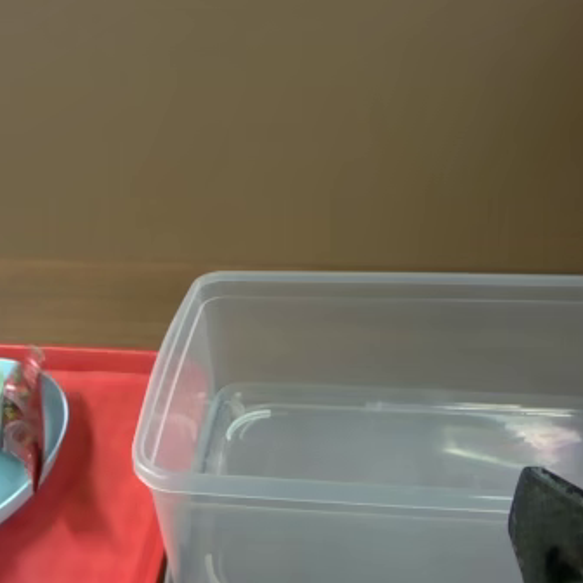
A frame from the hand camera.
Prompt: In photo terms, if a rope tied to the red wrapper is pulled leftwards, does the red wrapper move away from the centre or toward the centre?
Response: away from the centre

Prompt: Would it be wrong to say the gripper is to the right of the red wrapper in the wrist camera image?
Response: no

